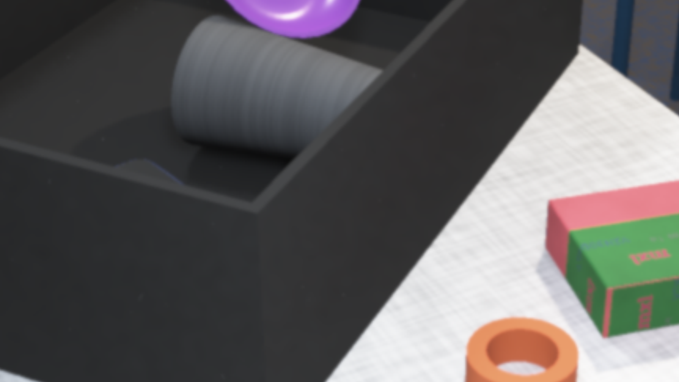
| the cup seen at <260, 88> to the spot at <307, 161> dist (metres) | 0.19 |
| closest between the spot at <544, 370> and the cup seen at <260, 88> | spot at <544, 370> |
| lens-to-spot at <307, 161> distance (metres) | 0.60 |
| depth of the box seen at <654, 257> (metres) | 0.69 |
